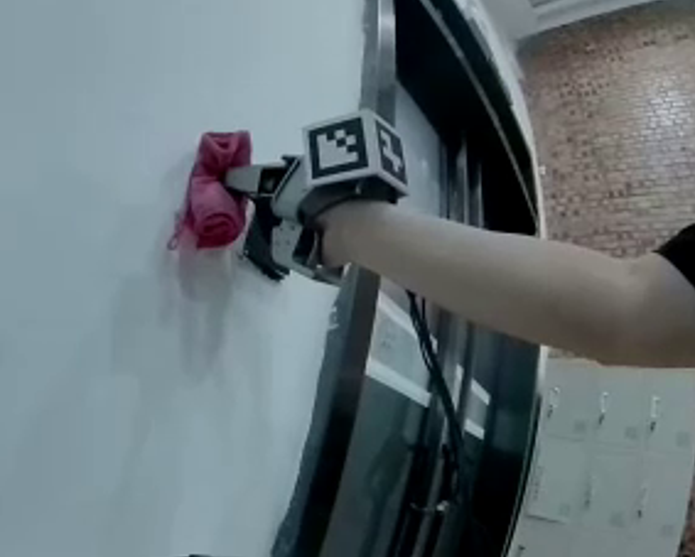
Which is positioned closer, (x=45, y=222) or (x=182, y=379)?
(x=45, y=222)

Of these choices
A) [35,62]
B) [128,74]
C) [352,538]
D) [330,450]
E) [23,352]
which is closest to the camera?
[23,352]

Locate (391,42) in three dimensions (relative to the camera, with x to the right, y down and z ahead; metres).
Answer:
(0.144, -0.585, 0.938)

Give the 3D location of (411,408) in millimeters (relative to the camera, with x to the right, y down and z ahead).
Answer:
(227, 418, 1242)

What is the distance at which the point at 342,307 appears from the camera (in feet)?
1.971

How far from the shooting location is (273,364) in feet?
1.598

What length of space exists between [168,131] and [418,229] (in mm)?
295

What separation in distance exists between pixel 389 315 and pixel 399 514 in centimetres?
68.1

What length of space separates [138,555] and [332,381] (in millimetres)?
360

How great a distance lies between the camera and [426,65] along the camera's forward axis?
1520 millimetres

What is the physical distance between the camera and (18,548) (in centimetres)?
18.2

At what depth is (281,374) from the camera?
1.625 feet

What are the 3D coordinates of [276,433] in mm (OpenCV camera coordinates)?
(-87, 210, 476)

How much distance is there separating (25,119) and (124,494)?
1.310ft

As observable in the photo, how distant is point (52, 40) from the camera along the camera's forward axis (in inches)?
11.35

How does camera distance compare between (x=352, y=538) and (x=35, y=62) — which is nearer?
(x=35, y=62)

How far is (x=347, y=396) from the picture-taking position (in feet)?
1.847

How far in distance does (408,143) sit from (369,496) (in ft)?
3.971

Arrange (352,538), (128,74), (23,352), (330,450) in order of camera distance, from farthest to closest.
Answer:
(352,538) > (330,450) > (128,74) > (23,352)

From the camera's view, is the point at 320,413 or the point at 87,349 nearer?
the point at 87,349

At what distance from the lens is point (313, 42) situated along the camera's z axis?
0.692 metres

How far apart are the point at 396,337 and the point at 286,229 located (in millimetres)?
862

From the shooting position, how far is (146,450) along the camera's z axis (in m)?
0.314
